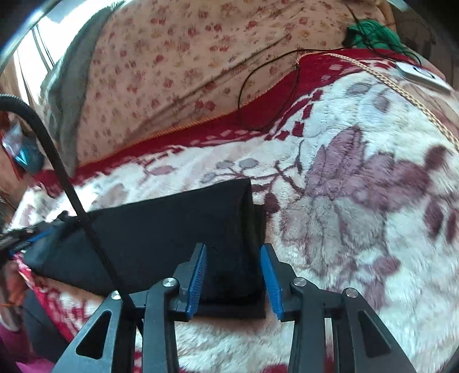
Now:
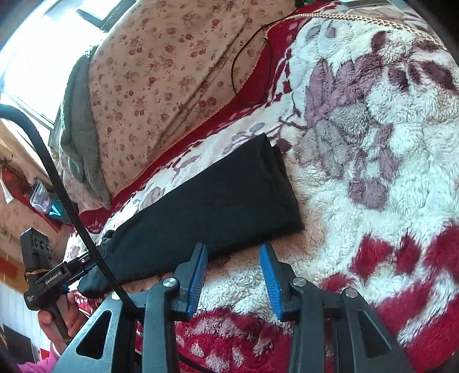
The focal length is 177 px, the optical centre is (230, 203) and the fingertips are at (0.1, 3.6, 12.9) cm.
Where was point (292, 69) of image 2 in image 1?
[314, 115]
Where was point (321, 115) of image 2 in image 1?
[327, 191]
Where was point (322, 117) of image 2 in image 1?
[326, 194]
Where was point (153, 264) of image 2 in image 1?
[102, 280]
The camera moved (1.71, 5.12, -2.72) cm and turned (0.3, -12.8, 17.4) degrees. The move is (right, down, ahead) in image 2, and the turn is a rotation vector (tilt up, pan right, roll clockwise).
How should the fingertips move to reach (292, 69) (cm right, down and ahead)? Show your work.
In image 1: (314, 115)
Lens distortion: too large to triangulate
Estimated depth: about 19.5 cm
Right of the camera: about 9.2 cm
Down from the camera: about -19.8 cm
From the fingertips = (right, down, depth) - fingertips = (9.2, -19.8, 19.5) - (0.1, 3.6, 12.9) = (9.1, -23.4, 6.6) cm
Would the fingertips close on that exact spot? no
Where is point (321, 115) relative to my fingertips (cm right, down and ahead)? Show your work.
In image 1: (327, 191)
Lens distortion: too large to triangulate
Estimated depth: about 15.4 cm
Right of the camera: about 9.7 cm
Down from the camera: about -9.4 cm
From the fingertips = (right, down, depth) - fingertips = (9.7, -9.4, 15.4) - (0.1, 3.6, 12.9) = (9.6, -13.0, 2.5) cm
Would the fingertips close on that exact spot? no
